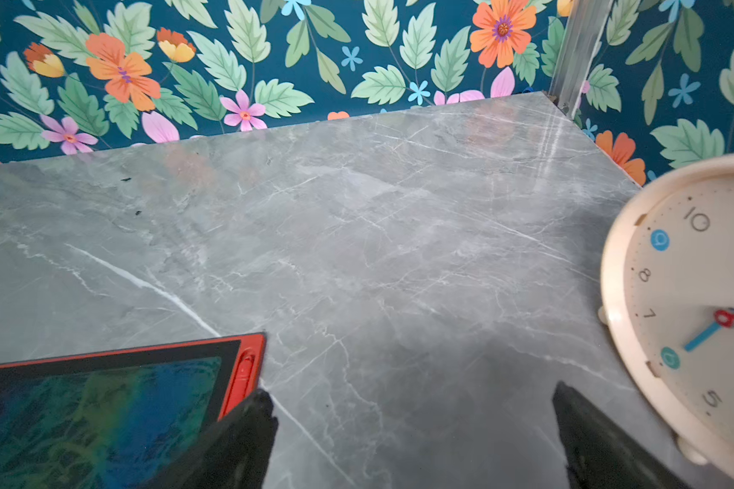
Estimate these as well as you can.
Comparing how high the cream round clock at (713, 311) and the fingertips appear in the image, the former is higher.
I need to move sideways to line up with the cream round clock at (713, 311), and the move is 0.154 meters right.
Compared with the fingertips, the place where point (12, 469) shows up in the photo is lower.
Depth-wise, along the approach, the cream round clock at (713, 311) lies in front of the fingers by 0.050 meters.
